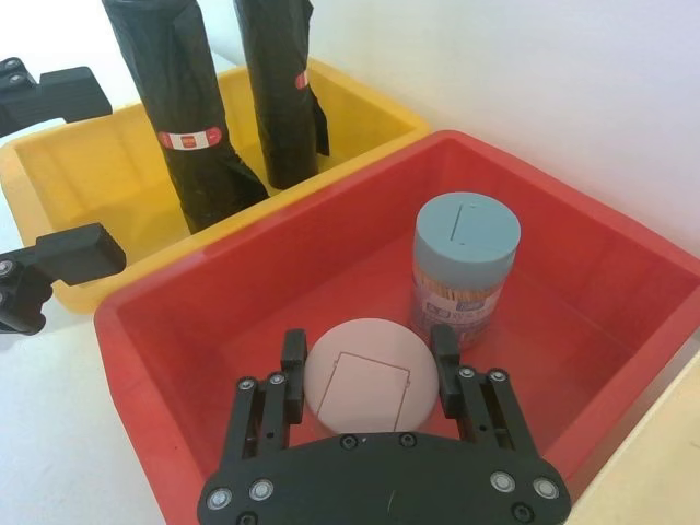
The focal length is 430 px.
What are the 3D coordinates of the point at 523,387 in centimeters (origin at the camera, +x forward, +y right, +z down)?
(22.9, 9.2, 6.8)

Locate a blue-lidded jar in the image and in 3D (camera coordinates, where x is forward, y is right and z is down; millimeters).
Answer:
(465, 257), at (187, 49, -2)

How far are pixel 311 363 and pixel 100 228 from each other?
0.081 metres

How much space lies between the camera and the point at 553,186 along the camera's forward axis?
23.9cm

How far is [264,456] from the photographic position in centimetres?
11.1

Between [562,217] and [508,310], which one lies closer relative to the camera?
[562,217]

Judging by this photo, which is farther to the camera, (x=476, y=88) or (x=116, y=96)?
(x=116, y=96)

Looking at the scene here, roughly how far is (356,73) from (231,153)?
0.563 feet

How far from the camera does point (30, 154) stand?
0.280 meters

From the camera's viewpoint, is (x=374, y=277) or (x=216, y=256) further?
(x=374, y=277)

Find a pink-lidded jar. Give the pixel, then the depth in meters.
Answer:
[366, 383], 0.151 meters

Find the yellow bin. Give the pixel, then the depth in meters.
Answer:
(100, 181), 0.321 meters

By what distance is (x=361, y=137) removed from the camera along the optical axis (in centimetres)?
33.5

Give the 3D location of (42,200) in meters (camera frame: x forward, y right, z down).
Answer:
(0.243, -0.177, -0.035)

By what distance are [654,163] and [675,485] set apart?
0.164m

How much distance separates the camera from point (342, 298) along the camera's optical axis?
0.887 feet

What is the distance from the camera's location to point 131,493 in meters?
0.208

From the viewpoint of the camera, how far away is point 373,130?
322mm

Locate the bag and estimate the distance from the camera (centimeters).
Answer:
[181,98], 21.4 centimeters

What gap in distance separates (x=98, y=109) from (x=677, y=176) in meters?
0.283

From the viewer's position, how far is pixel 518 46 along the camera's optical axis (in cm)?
26.5
